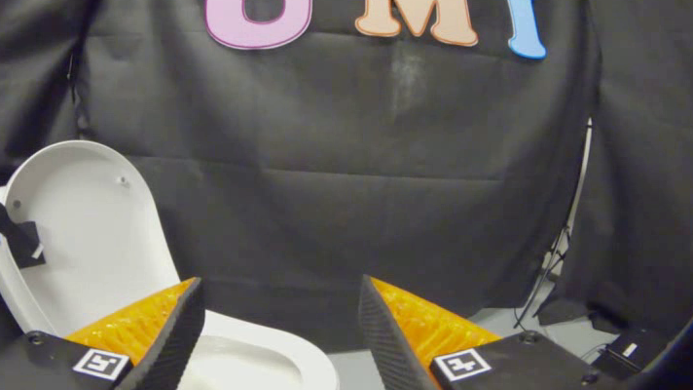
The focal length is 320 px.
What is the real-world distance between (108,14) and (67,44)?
0.17 m

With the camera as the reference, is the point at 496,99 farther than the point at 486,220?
No

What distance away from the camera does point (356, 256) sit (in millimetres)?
822

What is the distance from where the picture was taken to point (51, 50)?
1.395 feet

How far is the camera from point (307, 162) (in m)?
0.73

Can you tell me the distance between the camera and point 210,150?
0.71 meters

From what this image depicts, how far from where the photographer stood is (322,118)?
70.7 centimetres

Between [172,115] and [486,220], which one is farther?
[486,220]

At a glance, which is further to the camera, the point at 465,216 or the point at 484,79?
the point at 465,216

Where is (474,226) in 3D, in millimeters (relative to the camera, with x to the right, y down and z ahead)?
(356, 106, 835)

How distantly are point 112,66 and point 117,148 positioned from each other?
0.853 feet

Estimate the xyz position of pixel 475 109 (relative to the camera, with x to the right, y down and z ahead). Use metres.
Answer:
(0.333, -0.236, 0.733)

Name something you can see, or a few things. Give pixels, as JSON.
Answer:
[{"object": "small dark box", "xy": [626, 350]}, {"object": "black fitting", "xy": [9, 227]}, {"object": "white toilet", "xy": [246, 382]}]

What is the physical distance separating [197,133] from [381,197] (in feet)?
1.58

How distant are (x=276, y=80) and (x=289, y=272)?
0.56 metres

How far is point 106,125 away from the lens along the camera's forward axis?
2.076 ft

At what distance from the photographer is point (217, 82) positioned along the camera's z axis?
2.179 feet

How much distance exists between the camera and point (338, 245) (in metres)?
0.81
